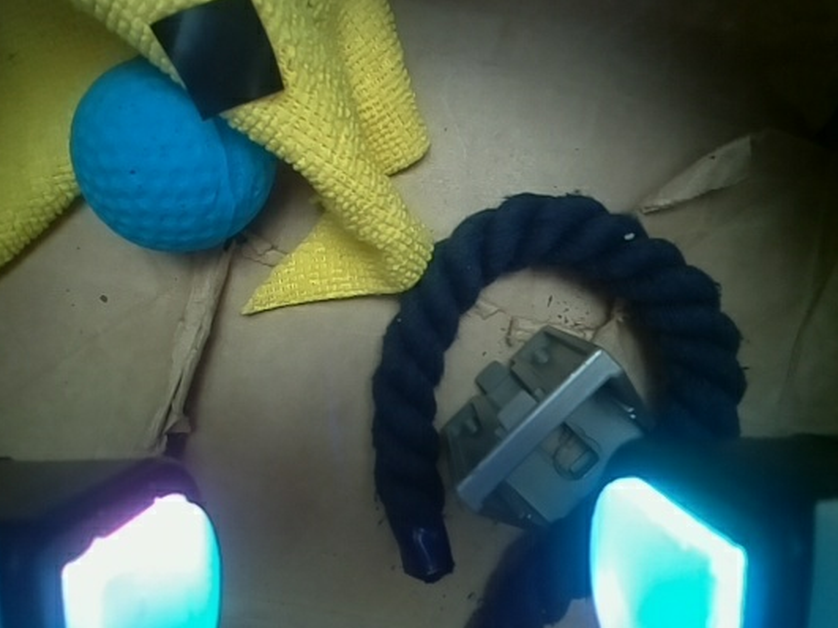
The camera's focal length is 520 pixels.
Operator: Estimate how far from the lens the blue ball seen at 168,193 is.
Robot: 10.4 centimeters
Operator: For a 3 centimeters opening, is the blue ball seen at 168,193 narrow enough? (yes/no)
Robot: No
